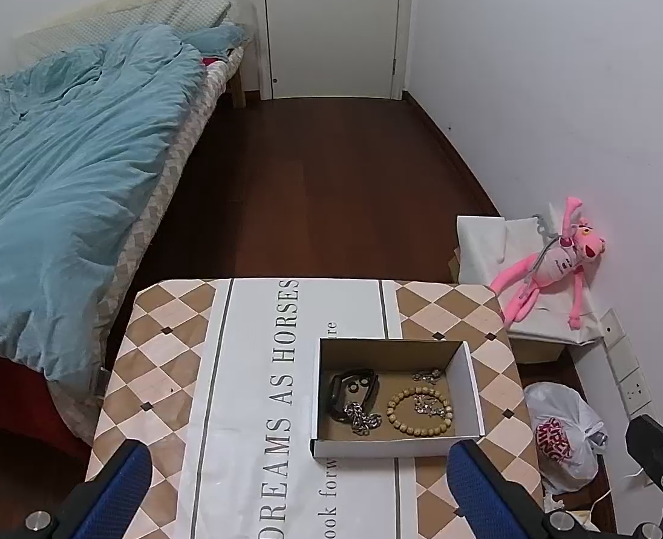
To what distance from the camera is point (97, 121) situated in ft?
2.444

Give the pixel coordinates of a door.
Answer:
[333, 9]

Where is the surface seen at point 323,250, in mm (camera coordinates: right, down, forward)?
(-27, -67, 1284)

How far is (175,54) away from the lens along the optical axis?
1217 millimetres

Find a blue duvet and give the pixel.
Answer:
(10,215)

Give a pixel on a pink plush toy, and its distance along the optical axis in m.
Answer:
[553, 264], 0.868 m

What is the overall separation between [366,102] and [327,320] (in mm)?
2189

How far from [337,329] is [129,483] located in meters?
0.432

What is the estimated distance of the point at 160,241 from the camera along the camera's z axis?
1.293 meters

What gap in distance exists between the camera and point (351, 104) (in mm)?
2281

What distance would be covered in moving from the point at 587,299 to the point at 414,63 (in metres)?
1.892

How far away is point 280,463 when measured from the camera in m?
0.373

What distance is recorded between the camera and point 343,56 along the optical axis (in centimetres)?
214.6

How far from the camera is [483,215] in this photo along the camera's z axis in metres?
1.483

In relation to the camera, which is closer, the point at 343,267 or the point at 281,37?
the point at 343,267

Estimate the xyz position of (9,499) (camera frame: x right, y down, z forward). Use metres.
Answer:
(-0.886, 0.588, 0.575)

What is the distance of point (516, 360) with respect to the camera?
894 millimetres

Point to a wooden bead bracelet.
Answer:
(418,412)

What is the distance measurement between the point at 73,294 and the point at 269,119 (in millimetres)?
1894

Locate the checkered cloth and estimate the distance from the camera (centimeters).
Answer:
[294,529], 32.0 centimeters

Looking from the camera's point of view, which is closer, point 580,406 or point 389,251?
point 580,406

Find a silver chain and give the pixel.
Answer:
(363, 421)

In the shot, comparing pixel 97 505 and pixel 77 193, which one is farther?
pixel 77 193
